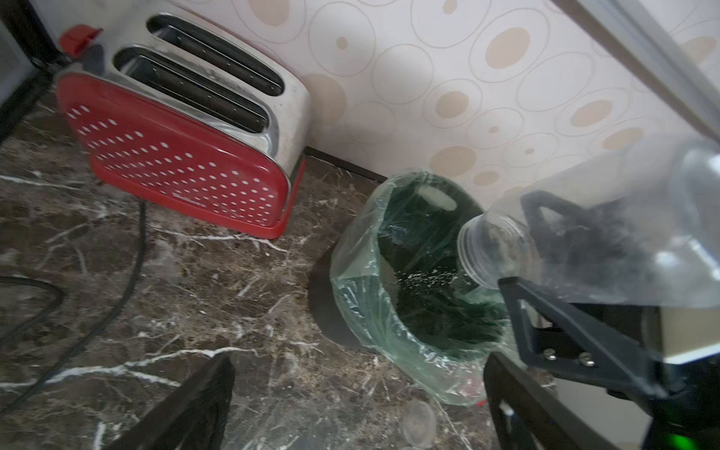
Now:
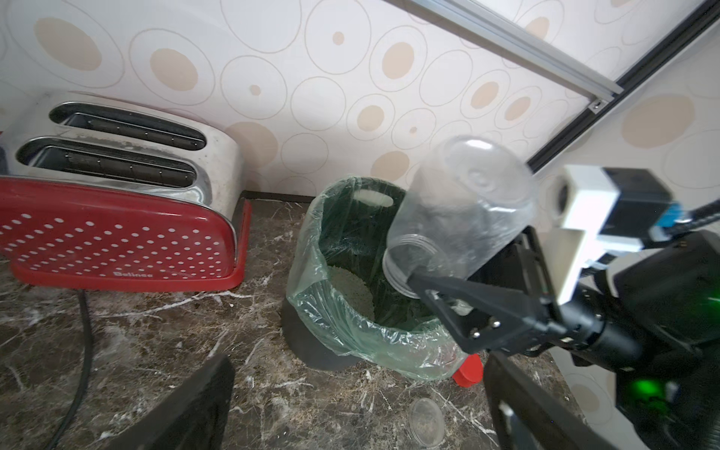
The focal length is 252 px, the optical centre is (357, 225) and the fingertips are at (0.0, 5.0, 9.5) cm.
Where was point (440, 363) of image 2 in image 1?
[466, 394]
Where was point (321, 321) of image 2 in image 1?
[356, 310]
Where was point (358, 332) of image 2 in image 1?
[393, 337]
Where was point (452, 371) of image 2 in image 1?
[472, 403]
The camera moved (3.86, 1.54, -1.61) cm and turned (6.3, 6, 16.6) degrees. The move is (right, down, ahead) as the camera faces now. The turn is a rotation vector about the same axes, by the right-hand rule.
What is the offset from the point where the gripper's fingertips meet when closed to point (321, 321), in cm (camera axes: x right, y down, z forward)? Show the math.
Match in image 1: (356, 310)
Lens distortion: small
Without the rotation = (356, 310) rotated by (-6.3, -6, -16.6) degrees = (359, 342)
Disparity in x = 359 - 321 = 38 px
Pixels from centre = 359 - 357 = 2 px
Depth = (focal length · move right - pixels from centre · move ahead) / disparity = (252 · 3.86 - 2 · (-1.61)) / 38 = (972.72 - (-3.22)) / 38 = 975.94 / 38 = 25.7 cm
Right of the camera ≈ -3.6 cm
Down from the camera ≈ 9.2 cm
Offset = (right, down, depth) - fingertips = (-3.6, 9.2, 25.7) - (0.0, 5.0, 9.5) = (-3.6, 4.2, 16.2) cm
Between the fingers? no
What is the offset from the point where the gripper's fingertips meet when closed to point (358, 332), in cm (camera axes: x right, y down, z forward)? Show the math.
Match in image 1: (393, 337)
Lens distortion: small
Without the rotation = (393, 337) rotated by (-6.3, -6, -16.6) degrees = (404, 357)
Disparity in x = 404 - 358 = 46 px
Pixels from centre = 404 - 357 = 47 px
Depth = (focal length · move right - pixels from centre · move ahead) / disparity = (252 · 3.86 - 47 · (-1.61)) / 46 = (972.72 - (-75.67)) / 46 = 1048.39 / 46 = 22.8 cm
Right of the camera ≈ 0.1 cm
Down from the camera ≈ 9.1 cm
Offset = (right, down, depth) - fingertips = (0.1, 9.1, 22.8) - (0.0, 5.0, 9.5) = (0.1, 4.1, 13.3) cm
Between the fingers? no
